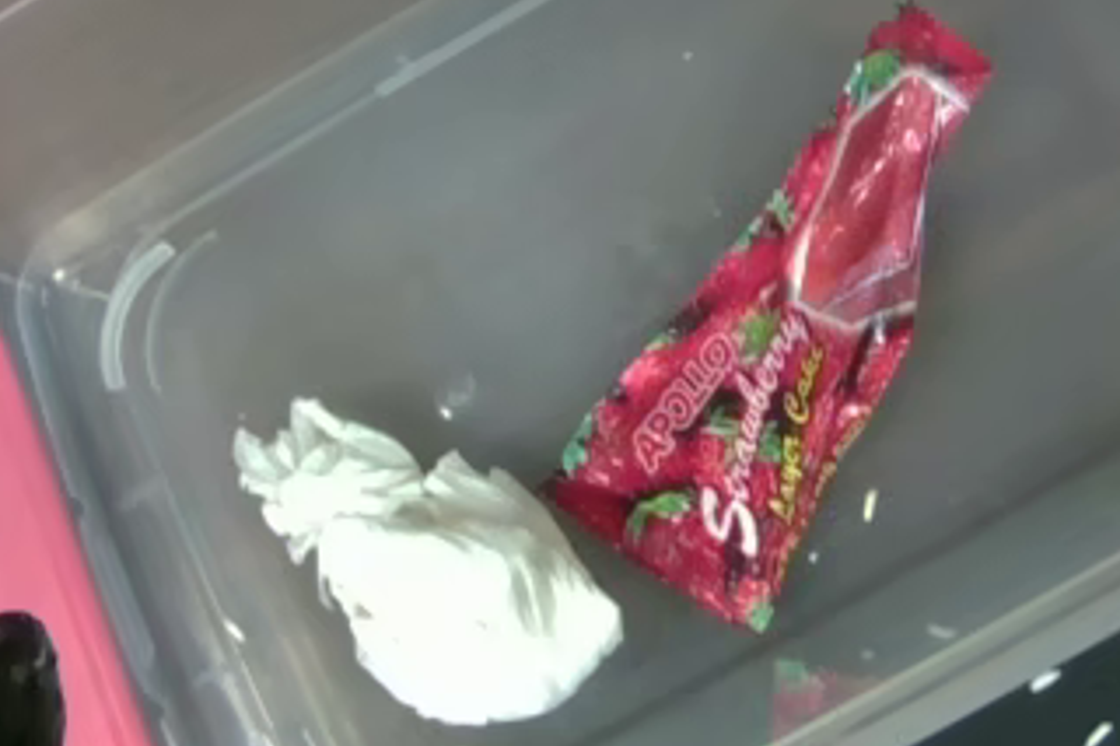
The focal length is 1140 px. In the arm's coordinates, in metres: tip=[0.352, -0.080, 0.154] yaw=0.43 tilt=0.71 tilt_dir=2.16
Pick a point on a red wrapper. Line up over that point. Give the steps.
Red wrapper: at (719, 432)
Spot straight below the gripper: (699, 609)
Offset right in the picture ≈ 0.005 m
Offset up in the picture ≈ 0.036 m
Picture right, in the arm's axes = (cos(yaw), sin(yaw)) = (cos(0.43), sin(0.43)) = (0.909, 0.417)
Picture up, in the arm's axes = (-sin(yaw), cos(yaw)) = (-0.417, 0.909)
Move = offset right · picture right + offset up · picture up = 0.005 · (0.909, 0.417) + 0.036 · (-0.417, 0.909) = (-0.010, 0.035) m
New position = tip + move = (0.352, -0.080) + (-0.010, 0.035) = (0.342, -0.045) m
Length of the move = √((-0.010)² + 0.035²) = 0.036 m
Already lined up (within 0.02 m)? 0.036 ≥ 0.02, so no
